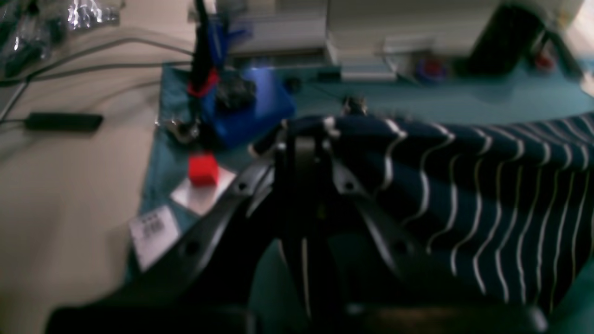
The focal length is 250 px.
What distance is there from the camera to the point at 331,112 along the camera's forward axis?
0.419 meters

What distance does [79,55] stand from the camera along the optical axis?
501 millimetres

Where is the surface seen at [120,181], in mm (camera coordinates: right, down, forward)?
(-255, 16, 351)

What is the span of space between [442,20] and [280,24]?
1.122ft

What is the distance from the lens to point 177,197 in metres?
0.335

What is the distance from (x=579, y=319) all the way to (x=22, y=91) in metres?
0.887

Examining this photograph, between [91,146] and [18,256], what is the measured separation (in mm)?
168

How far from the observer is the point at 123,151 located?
378mm

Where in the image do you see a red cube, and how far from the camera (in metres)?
(202, 167), 0.335 metres

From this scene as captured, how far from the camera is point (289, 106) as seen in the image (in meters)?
0.388

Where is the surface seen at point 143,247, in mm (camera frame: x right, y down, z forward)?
(-179, 88, 284)

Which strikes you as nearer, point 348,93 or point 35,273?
point 35,273

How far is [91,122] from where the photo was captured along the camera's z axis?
1.326 feet

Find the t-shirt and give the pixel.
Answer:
[463,185]

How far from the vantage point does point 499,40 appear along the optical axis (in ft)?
1.383

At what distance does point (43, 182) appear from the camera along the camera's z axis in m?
0.350

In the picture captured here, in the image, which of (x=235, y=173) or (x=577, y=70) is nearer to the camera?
(x=235, y=173)

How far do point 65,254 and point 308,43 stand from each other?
49.6 centimetres

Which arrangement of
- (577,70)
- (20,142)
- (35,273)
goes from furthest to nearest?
(577,70) > (20,142) > (35,273)
